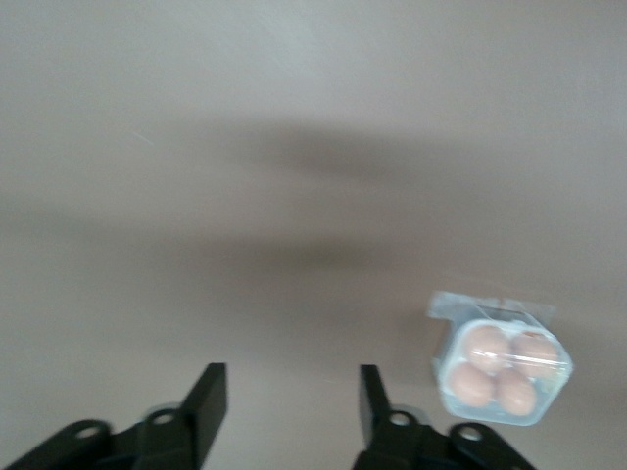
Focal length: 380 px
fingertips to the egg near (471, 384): 26.8 cm
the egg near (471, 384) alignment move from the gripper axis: 16.0 cm to the right, then 9.5 cm down
